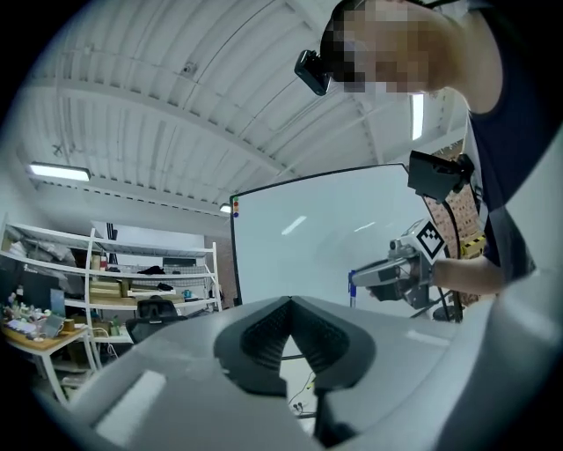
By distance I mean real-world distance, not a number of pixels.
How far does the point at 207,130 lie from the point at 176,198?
5.157 feet

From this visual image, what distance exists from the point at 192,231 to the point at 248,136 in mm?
2376

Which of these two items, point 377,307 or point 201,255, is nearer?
point 377,307

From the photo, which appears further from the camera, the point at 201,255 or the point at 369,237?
the point at 201,255

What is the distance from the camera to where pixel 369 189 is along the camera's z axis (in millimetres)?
663

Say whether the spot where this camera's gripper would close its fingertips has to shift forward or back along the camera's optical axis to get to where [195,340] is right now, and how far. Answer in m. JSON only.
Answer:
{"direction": "back", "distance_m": 0.055}

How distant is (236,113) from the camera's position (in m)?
1.153

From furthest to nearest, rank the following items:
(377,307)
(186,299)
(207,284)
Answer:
1. (207,284)
2. (186,299)
3. (377,307)

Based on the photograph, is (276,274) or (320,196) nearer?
(276,274)

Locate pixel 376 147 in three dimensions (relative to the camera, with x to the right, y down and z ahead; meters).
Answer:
(1.463, -1.308, 1.703)

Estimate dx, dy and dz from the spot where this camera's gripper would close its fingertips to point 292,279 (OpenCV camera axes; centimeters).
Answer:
(2.1, 17.6, 46.5)

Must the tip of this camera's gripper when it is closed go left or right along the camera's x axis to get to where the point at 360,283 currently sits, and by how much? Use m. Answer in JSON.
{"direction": "right", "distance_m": 0.120}

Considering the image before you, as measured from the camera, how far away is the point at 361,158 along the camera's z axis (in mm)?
2166

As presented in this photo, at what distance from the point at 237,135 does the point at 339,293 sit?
1.908 metres

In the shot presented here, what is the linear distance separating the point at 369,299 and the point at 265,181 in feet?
7.520

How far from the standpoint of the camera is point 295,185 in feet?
2.372

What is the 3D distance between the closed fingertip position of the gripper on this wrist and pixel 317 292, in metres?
0.507

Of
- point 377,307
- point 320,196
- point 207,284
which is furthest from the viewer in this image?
point 207,284

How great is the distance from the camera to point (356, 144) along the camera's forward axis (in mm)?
1834

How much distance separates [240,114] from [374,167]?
4.825 feet

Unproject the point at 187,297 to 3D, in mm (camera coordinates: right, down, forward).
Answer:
(-1438, 1006, 1563)

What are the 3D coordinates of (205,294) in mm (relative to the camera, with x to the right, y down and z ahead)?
(-1396, 1144, 1964)

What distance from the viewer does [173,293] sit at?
142.1 centimetres

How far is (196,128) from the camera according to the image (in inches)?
40.24

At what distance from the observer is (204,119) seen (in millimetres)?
1091

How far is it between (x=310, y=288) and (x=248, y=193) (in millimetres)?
601

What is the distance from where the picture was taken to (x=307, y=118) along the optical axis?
1.367 meters
